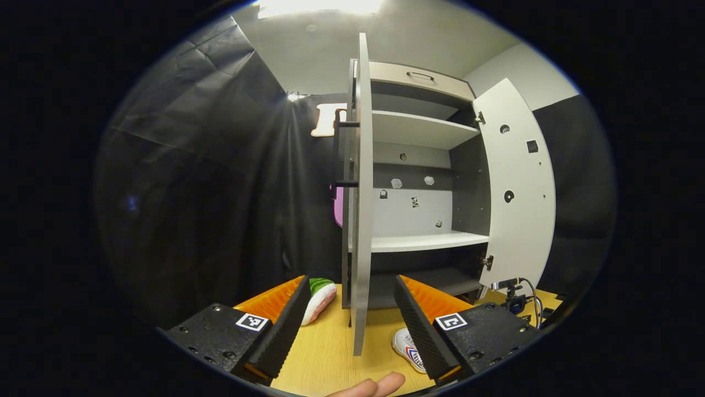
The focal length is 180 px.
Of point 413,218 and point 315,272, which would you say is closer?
point 413,218

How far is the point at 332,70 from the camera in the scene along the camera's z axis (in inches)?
45.79

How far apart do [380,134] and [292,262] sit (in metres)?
0.959

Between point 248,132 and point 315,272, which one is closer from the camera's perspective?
point 248,132

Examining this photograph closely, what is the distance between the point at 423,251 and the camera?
711mm

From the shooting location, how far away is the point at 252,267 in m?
0.728

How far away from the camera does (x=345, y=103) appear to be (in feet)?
3.498

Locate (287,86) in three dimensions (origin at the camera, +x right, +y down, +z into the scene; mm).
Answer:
(-553, -1120, 1140)

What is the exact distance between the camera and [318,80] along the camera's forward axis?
3.790ft

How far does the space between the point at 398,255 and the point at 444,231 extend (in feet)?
0.871

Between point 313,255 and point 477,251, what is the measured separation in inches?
35.07

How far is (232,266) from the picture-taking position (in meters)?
0.538

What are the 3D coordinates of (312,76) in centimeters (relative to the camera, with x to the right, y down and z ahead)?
(-34.1, -123.9, 115.2)

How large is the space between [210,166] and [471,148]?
95.3 cm

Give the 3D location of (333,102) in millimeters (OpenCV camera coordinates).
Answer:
(-128, -795, 1070)

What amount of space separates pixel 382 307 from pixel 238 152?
0.800 metres

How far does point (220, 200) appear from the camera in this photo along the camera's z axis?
0.499m

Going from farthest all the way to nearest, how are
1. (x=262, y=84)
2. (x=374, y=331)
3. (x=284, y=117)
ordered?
(x=284, y=117), (x=262, y=84), (x=374, y=331)

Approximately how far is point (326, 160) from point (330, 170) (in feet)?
0.251

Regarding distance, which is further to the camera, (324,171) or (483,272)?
(324,171)

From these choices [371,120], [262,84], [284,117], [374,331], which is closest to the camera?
[371,120]

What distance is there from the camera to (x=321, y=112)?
1057 millimetres

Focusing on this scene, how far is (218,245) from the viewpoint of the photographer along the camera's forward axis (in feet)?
1.554
